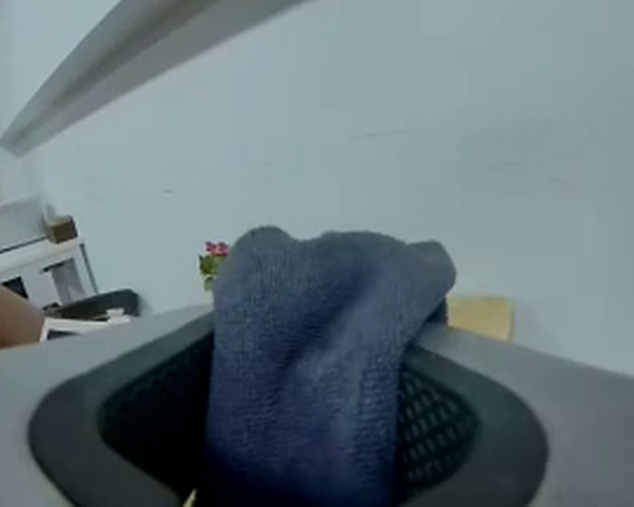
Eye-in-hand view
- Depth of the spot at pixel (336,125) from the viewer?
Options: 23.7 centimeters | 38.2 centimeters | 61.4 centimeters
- 61.4 centimeters
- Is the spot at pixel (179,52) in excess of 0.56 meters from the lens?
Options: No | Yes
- Yes
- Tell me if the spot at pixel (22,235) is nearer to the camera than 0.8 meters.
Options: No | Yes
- No
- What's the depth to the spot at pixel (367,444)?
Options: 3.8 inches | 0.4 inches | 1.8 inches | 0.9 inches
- 3.8 inches
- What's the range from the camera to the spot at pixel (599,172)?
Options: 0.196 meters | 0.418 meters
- 0.418 meters
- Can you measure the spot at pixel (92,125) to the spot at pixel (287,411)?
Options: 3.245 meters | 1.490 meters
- 1.490 meters
